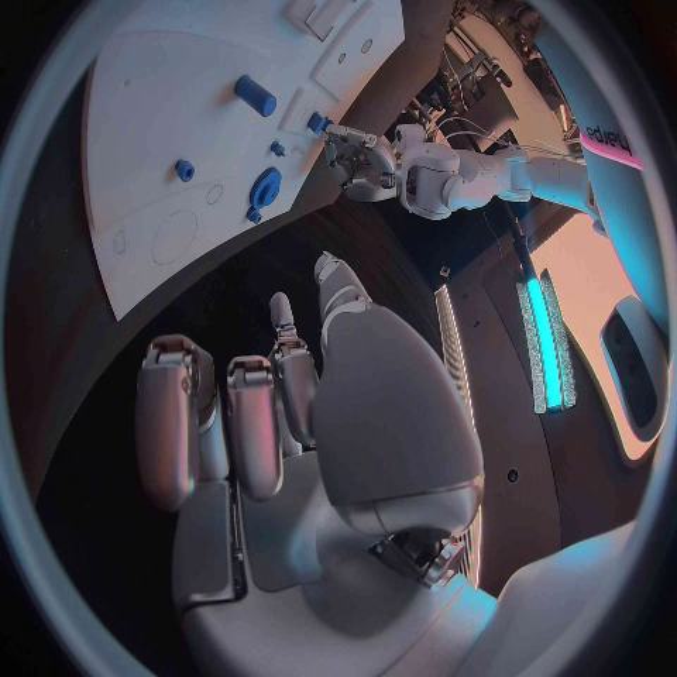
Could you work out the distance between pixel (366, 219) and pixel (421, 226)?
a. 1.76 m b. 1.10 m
b

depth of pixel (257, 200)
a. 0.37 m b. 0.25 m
b

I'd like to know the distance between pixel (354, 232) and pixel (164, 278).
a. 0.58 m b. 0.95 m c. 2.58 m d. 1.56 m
d

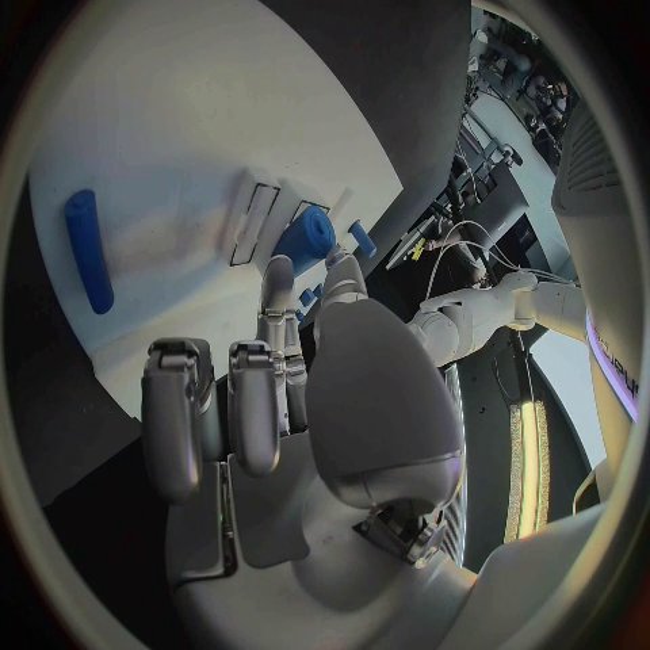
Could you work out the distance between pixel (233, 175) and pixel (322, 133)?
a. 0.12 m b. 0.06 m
b

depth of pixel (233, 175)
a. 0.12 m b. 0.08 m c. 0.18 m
b

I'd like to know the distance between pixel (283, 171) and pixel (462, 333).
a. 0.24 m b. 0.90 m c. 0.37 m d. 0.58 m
c

